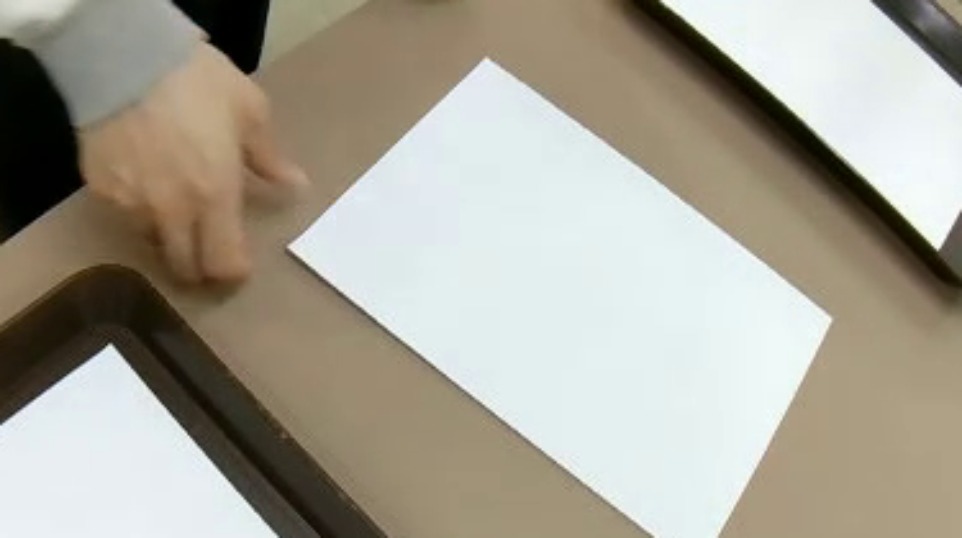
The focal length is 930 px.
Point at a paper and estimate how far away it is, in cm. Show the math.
Location: (529, 262)
Edges: (390, 153), (767, 446)
Size in the image = √((767 − 390)² + (446 − 153)²) = 477 px
True size ≈ 29.5 cm
Depth = focal length × true size ÷ size in the image = 930 × 29.5 ÷ 477 = 57.5 cm
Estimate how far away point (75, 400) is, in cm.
46.2
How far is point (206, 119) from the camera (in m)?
0.446
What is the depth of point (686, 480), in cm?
51.8
